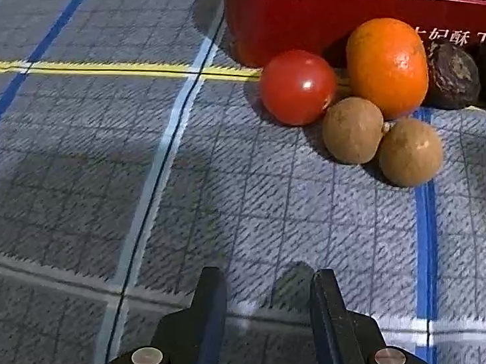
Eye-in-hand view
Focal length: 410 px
Quick one: in the image, is the small brown fruit seen at x=353, y=127 down or up from the mandarin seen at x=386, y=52?
=> Down
Would the small brown fruit seen at x=353, y=127 be too wide to fit between fingers spread 50 mm apart? True or false?
=> False
